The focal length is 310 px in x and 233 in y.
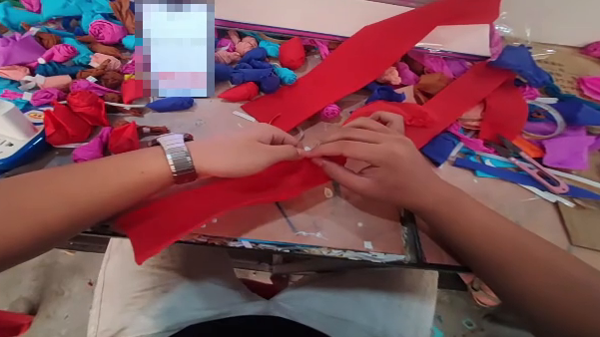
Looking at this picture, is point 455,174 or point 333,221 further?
point 455,174

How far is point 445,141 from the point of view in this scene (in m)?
0.461

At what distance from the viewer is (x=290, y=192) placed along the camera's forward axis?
32.0 centimetres

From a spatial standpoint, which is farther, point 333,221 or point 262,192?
point 333,221

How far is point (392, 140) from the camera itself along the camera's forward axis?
318mm

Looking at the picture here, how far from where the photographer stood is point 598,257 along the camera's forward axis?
45.4cm

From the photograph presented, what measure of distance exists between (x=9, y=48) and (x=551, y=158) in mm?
742

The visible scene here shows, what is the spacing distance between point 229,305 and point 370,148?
39.7 centimetres

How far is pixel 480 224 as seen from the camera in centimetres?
32.7

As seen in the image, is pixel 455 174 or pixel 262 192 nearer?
pixel 262 192

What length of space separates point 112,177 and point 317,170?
7.95 inches

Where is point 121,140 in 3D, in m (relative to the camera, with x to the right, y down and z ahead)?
(-0.199, -0.040, 0.317)

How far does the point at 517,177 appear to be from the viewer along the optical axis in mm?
481

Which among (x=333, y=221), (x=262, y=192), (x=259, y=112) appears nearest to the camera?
(x=262, y=192)

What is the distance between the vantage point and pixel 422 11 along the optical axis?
0.465m

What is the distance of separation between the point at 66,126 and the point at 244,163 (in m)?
0.216

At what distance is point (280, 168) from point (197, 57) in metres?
0.219

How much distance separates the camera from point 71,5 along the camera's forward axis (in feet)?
1.215

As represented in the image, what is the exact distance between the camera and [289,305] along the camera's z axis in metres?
0.542

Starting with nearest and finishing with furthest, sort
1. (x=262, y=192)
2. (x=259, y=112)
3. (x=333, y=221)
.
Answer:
1. (x=262, y=192)
2. (x=333, y=221)
3. (x=259, y=112)

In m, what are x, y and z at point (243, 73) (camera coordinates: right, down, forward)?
(-0.077, -0.170, 0.401)

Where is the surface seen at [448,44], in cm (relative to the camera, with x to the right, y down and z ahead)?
(23.5, -26.8, 53.1)

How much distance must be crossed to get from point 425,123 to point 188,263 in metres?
0.451
